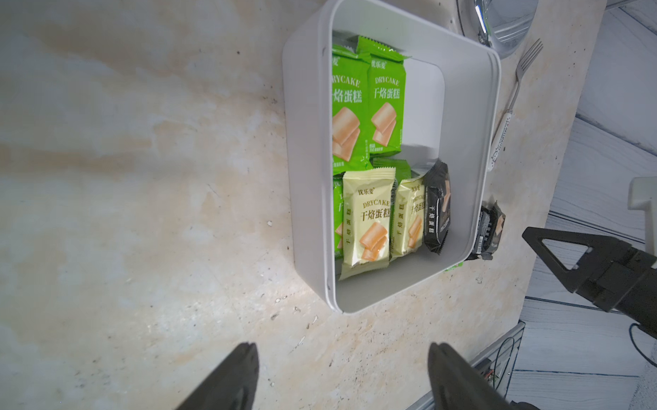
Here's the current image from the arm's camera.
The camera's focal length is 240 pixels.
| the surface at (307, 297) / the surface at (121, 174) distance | 16 cm. |
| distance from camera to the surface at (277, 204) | 18 cm. |
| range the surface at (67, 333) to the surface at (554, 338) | 86 cm. |
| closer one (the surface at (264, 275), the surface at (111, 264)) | The surface at (111, 264). |
